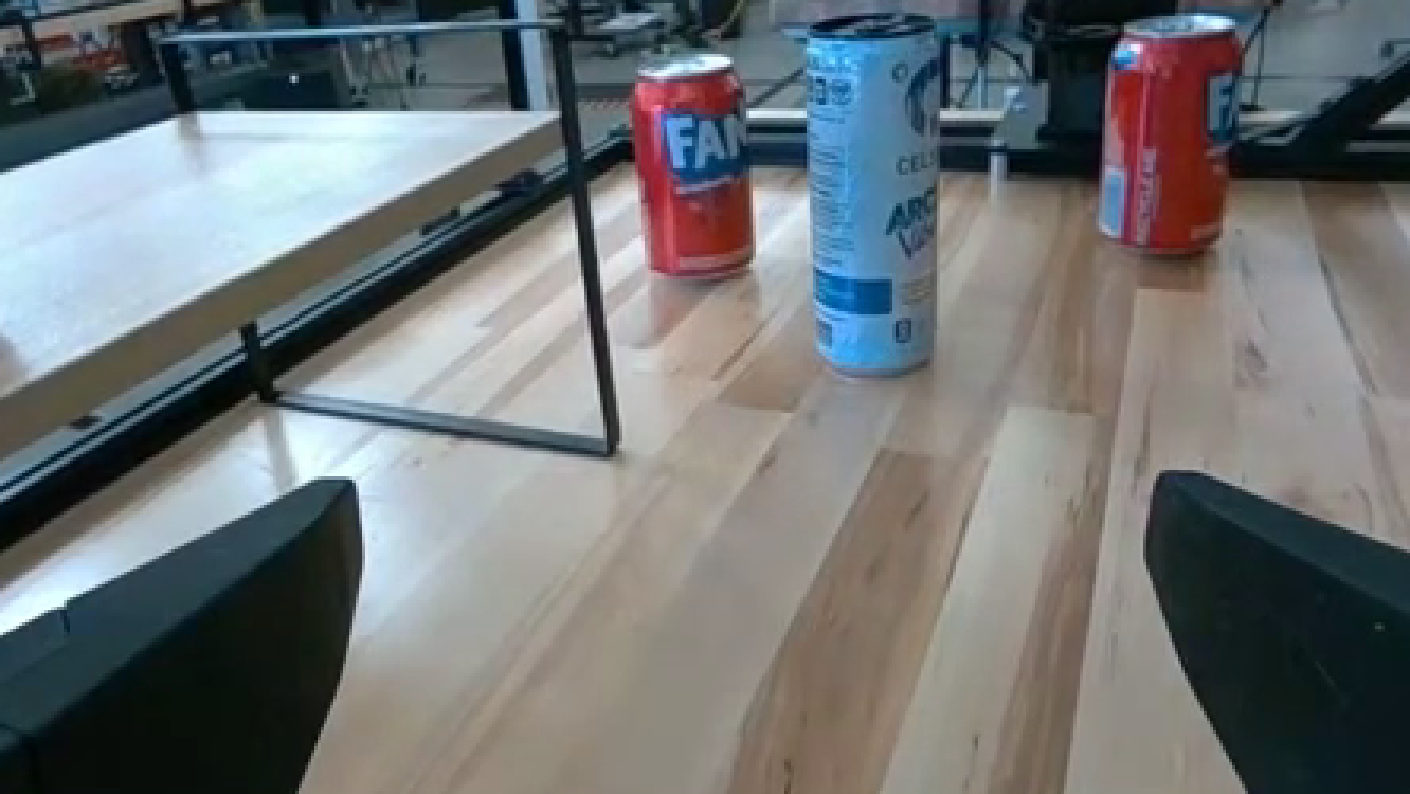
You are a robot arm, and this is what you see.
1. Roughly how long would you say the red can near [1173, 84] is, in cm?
It measures roughly 12.7 centimeters.
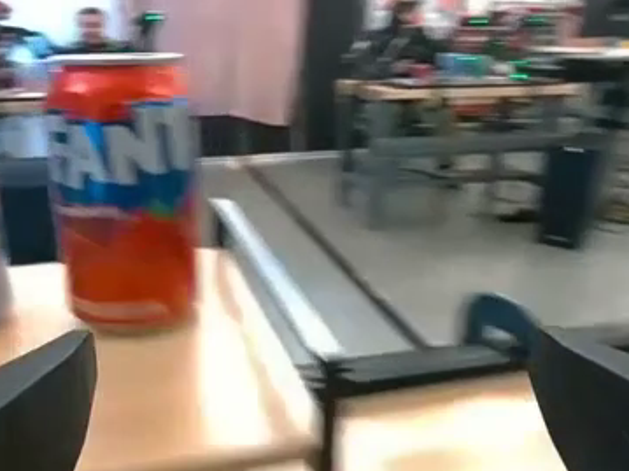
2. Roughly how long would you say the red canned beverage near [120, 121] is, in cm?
It measures roughly 12.1 centimeters.
